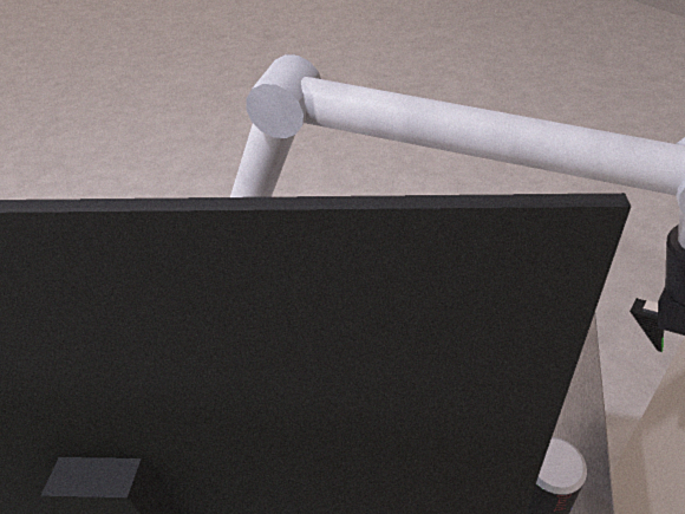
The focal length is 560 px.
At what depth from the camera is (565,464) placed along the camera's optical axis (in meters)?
0.486

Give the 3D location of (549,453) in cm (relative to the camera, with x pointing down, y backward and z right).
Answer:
(17.7, -49.5, 18.7)

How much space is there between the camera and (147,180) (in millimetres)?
2491

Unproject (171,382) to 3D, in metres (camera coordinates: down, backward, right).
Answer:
(0.067, -0.308, -0.092)

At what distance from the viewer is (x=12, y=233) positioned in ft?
0.781

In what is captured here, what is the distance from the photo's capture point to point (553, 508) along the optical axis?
49.4cm

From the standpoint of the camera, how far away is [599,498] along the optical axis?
1.941 feet

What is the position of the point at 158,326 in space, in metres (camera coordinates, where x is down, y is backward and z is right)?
(0.033, -0.274, -0.088)

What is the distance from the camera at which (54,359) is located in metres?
0.301

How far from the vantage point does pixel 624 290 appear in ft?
5.925

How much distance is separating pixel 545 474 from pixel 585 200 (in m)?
0.359

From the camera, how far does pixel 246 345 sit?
0.918ft

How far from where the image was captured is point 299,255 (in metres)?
0.234

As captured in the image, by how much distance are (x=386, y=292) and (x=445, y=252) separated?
0.035m
